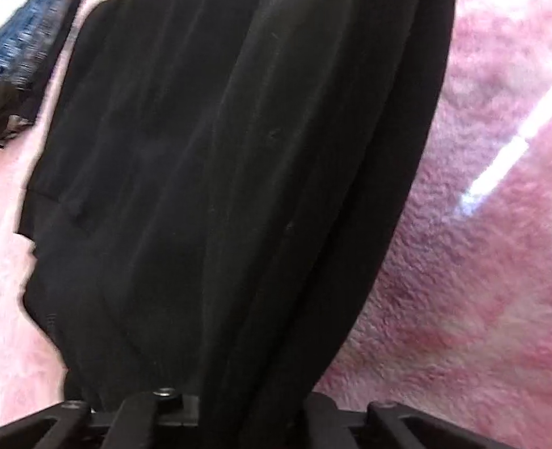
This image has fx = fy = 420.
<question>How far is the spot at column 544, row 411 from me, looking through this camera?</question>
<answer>13.9 cm</answer>
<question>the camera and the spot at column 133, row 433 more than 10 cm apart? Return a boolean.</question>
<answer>False</answer>
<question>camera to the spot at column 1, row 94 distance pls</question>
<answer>61.8 cm</answer>
